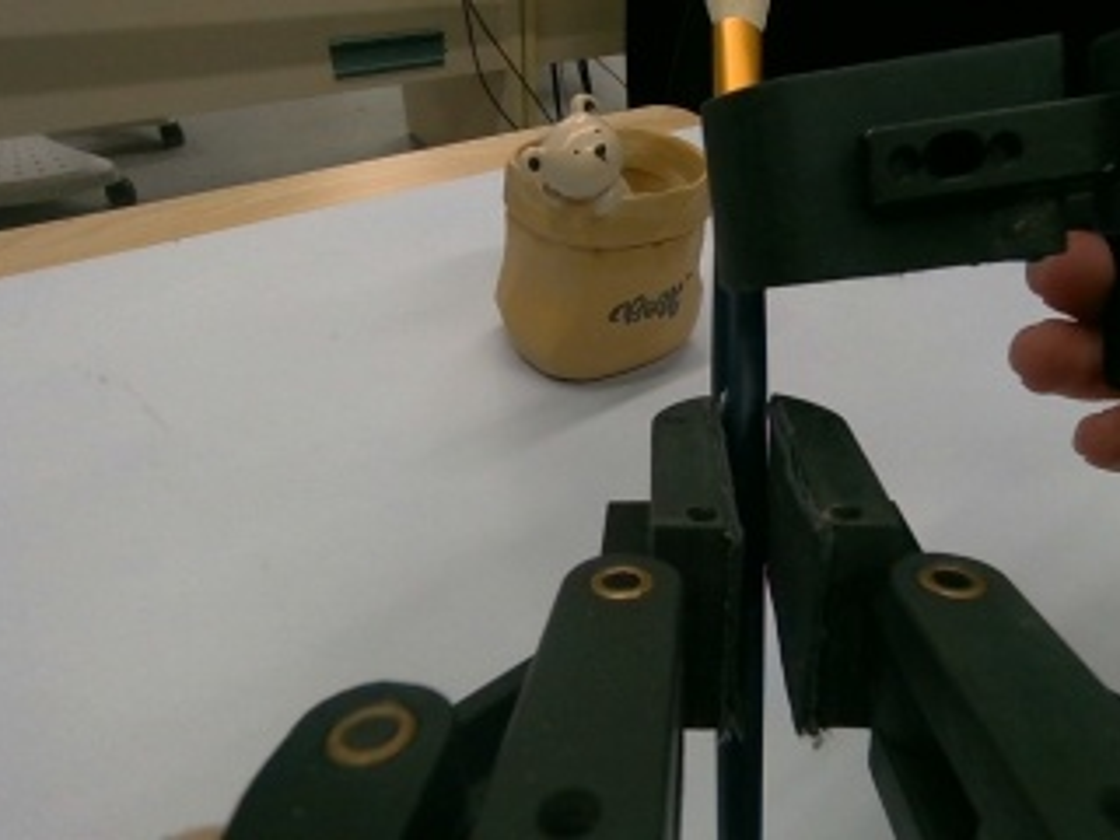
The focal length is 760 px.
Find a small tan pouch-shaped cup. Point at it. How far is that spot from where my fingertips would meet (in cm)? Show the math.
Where the fingertips would meet: pixel (730, 470), depth ≈ 11.4 cm
Small tan pouch-shaped cup: pixel (600, 271), depth ≈ 27.3 cm
Ahead = object depth - fingertip depth = 27.3 - 11.4 = 15.9 cm
Right of the fingertips ≈ -3.3 cm
Down from the fingertips ≈ -6.1 cm
Total distance = sqrt(ahead^2 + right^2 + down^2) = sqrt(15.9^2 + (-3.3)^2 + (-6.1)^2) = 17.3 cm
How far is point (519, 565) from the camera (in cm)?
23.5
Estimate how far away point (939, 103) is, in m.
0.07
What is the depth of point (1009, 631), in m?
0.06
